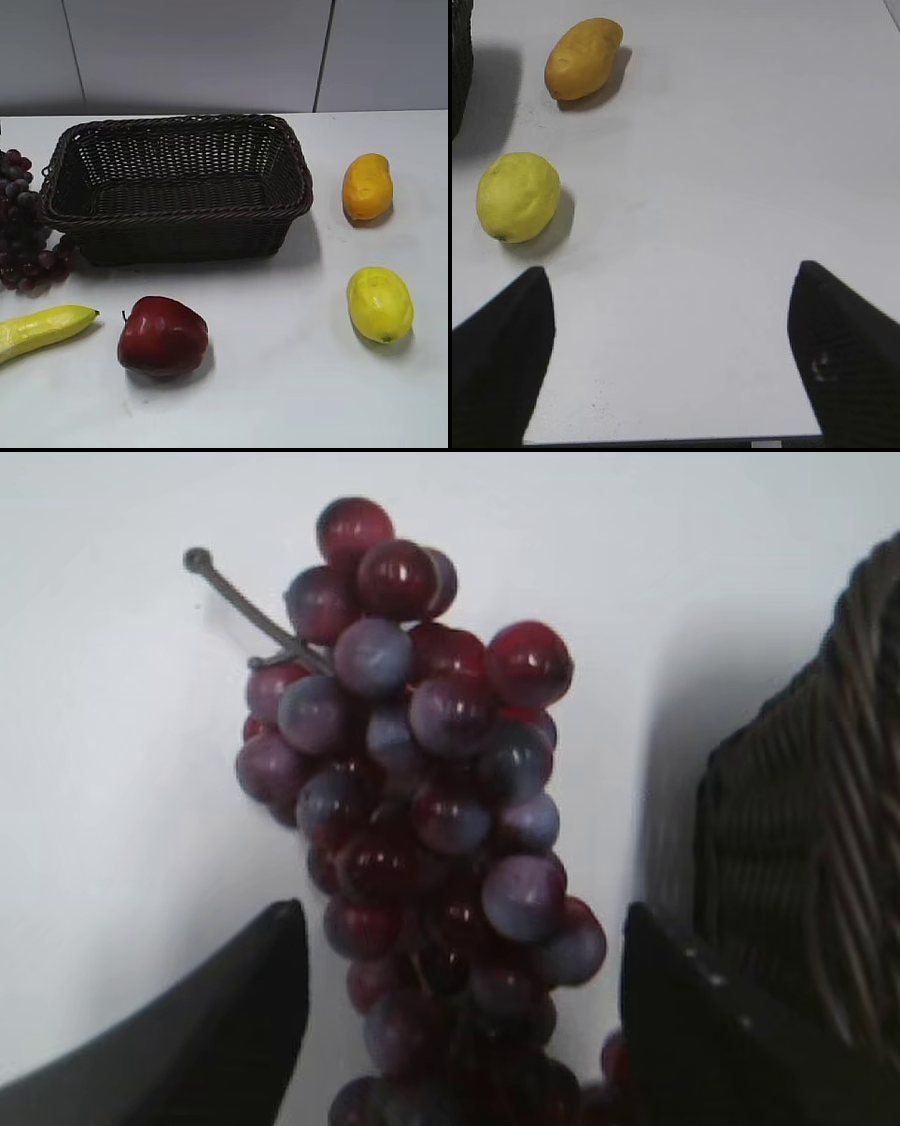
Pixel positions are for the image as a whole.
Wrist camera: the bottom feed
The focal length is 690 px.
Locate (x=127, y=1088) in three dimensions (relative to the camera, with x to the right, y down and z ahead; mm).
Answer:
(-31, 31, 67)

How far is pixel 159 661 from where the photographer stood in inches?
7.98

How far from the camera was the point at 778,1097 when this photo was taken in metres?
0.07

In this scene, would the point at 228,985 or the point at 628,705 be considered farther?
the point at 628,705

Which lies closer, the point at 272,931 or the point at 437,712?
the point at 272,931

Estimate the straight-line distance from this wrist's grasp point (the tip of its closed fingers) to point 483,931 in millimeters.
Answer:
36

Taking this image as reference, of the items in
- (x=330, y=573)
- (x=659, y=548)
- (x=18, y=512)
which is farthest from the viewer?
(x=659, y=548)

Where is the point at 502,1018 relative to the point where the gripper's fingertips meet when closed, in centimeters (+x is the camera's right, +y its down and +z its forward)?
(0.9, 2.3, 3.4)

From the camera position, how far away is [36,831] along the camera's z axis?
0.629ft

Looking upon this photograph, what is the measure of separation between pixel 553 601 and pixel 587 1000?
0.432ft

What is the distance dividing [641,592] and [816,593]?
6.9cm

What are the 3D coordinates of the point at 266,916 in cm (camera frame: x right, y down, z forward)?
(-3.0, 2.3, 11.0)

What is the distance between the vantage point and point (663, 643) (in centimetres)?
23.9

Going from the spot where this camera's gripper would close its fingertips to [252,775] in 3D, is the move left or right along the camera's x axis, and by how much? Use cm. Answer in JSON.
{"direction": "left", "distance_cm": 5.5}

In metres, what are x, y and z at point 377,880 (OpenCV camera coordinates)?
(-0.017, 0.024, 0.152)

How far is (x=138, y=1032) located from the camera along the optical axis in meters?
0.08

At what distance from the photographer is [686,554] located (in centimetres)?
24.4

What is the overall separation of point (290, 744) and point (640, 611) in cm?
13.1

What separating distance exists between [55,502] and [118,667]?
0.05 meters

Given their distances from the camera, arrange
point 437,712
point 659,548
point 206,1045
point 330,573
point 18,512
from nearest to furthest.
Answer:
point 206,1045, point 437,712, point 330,573, point 18,512, point 659,548

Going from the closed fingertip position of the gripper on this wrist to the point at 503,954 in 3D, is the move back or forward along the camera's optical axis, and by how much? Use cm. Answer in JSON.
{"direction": "forward", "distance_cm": 3.5}

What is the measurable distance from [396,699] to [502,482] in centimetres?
11.2

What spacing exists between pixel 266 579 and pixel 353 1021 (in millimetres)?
136

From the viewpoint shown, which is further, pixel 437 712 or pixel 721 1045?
pixel 437 712

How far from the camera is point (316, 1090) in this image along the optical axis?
20.2 centimetres

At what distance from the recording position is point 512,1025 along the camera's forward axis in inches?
6.14

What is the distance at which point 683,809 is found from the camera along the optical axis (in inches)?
9.25
